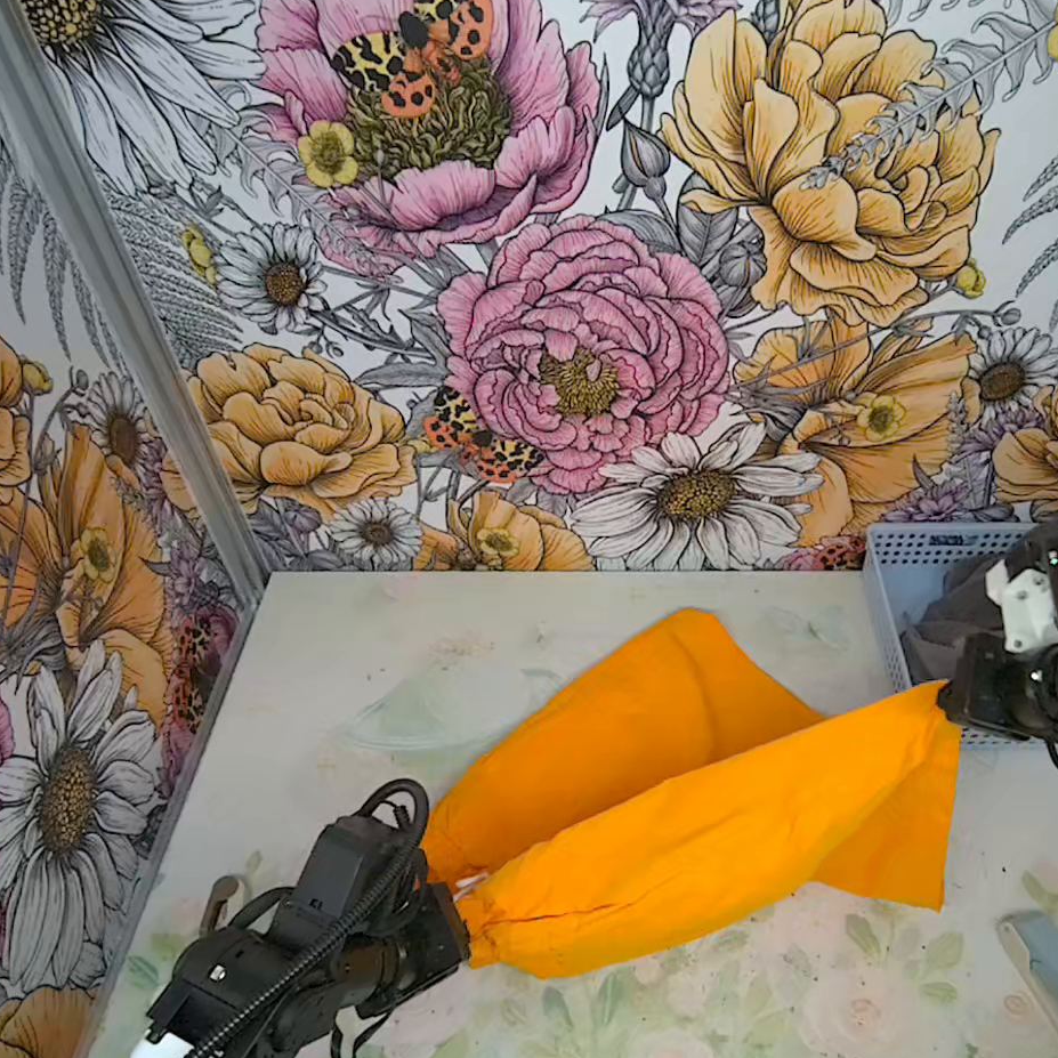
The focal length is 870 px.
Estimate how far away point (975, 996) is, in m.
0.866
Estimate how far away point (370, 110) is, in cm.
82.4
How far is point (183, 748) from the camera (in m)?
1.090
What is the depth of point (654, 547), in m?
1.243
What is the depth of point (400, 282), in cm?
94.8
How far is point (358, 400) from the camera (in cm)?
105.6
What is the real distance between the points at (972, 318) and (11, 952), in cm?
116.7
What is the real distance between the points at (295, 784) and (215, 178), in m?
0.651
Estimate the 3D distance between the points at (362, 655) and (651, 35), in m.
0.768
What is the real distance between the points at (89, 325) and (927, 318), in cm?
90.4
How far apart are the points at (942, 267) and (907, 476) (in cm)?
27.5
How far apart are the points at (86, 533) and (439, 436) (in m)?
0.407
